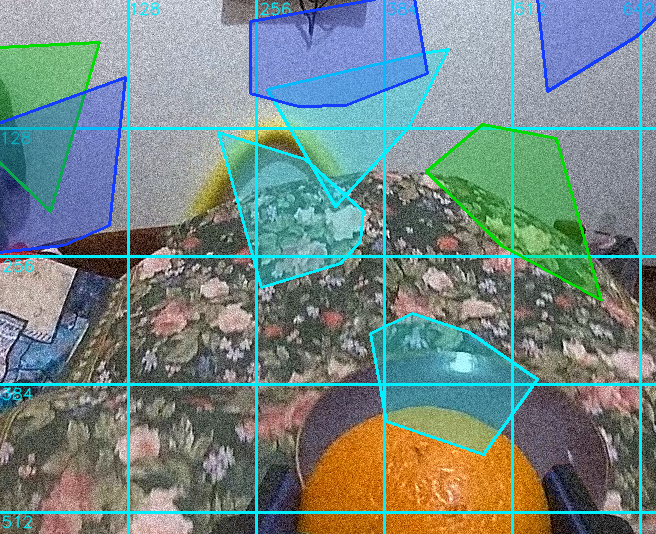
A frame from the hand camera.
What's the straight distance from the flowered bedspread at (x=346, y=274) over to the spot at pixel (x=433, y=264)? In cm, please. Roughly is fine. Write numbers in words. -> Eleven centimetres.
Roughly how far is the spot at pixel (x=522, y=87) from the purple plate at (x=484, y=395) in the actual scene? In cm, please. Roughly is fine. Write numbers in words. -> One hundred thirty-six centimetres.
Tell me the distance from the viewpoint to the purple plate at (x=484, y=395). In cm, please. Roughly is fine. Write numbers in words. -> Thirty-one centimetres.
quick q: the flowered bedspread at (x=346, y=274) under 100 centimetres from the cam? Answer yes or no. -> Yes.
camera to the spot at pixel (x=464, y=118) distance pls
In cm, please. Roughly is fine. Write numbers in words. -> One hundred forty-two centimetres.
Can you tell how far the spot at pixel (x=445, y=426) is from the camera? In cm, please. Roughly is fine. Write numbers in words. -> Ten centimetres.
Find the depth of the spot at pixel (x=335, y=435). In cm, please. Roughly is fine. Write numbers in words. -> Twenty-eight centimetres.
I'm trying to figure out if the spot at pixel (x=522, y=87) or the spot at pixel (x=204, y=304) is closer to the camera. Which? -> The spot at pixel (x=204, y=304).
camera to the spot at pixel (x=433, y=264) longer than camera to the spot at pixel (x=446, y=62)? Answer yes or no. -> No.
